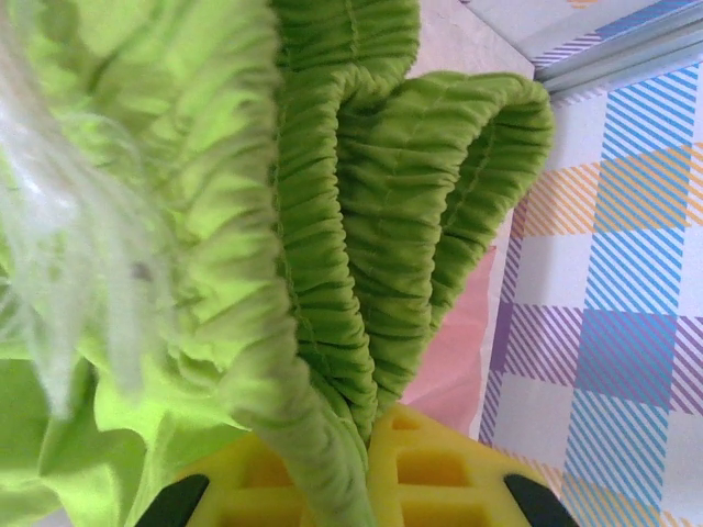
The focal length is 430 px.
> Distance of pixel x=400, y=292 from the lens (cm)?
Approx. 7.8 centimetres.
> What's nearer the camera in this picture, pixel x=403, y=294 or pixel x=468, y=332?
Pixel x=403, y=294.
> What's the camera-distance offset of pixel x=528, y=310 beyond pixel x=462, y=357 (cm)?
Approx. 13.0 centimetres.
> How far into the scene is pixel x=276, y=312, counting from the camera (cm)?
Approx. 6.1 centimetres.
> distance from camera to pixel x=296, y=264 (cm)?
Approx. 7.3 centimetres.
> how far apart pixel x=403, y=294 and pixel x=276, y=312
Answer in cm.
Approx. 2.6 centimetres.
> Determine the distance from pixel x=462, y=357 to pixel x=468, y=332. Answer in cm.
Approx. 2.5 centimetres.
